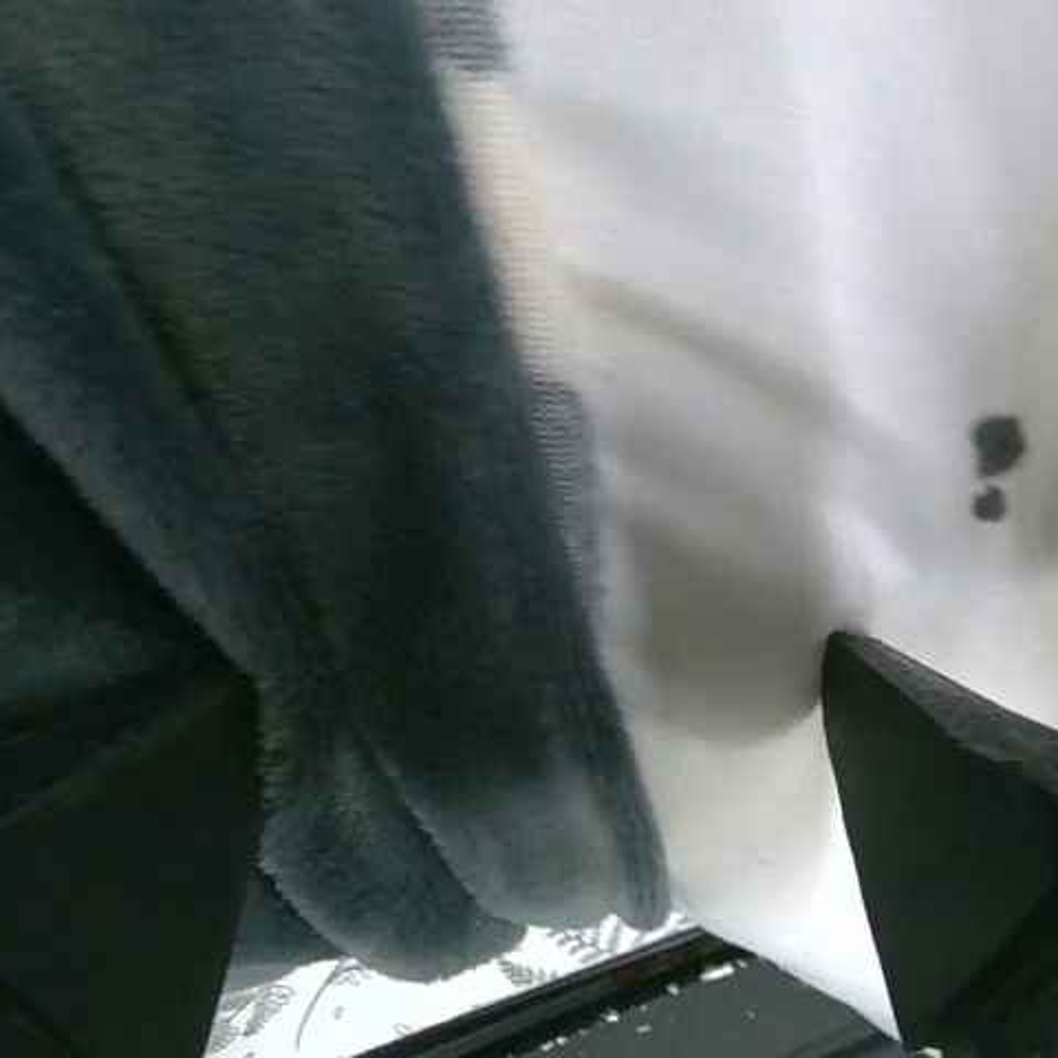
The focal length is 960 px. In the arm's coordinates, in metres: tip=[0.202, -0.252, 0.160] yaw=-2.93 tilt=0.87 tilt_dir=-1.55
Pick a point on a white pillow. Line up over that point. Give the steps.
White pillow: at (865, 287)
Where the gripper would land: (551, 644)
Offset right in the image ~ 0.035 m
Offset up in the image ~ 0.051 m
Image right, in the arm's axes = (cos(yaw), sin(yaw)) = (cos(-2.93), sin(-2.93)) = (-0.978, -0.210)
Image up, in the arm's axes = (-sin(yaw), cos(yaw)) = (0.210, -0.978)
Move = offset right * image right + offset up * image up = 0.035 * (-0.978, -0.210) + 0.051 * (0.210, -0.978) = (-0.024, -0.057) m
Goal = tip + move = (0.202, -0.252) + (-0.024, -0.057) = (0.178, -0.309) m
Distance to move = sqrt((-0.024)**2 + (-0.057)**2) = 0.062 m
Lined up already (within 0.02 m)? 0.062 >= 0.02, so no
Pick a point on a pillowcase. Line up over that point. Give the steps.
Pillowcase: at (732, 486)
Where the gripper would land: (551, 644)
Offset right in the image ~ 0.020 m
Offset up in the image ~ 0.024 m
Image right, in the arm's axes = (cos(yaw), sin(yaw)) = (cos(-2.93), sin(-2.93)) = (-0.978, -0.210)
Image up, in the arm's axes = (-sin(yaw), cos(yaw)) = (0.210, -0.978)
Move = offset right * image right + offset up * image up = 0.020 * (-0.978, -0.210) + 0.024 * (0.210, -0.978) = (-0.015, -0.028) m
Goal = tip + move = (0.202, -0.252) + (-0.015, -0.028) = (0.187, -0.280) m
Distance to move = sqrt((-0.015)**2 + (-0.028)**2) = 0.032 m
Lined up already (within 0.02 m)? 0.032 >= 0.02, so no
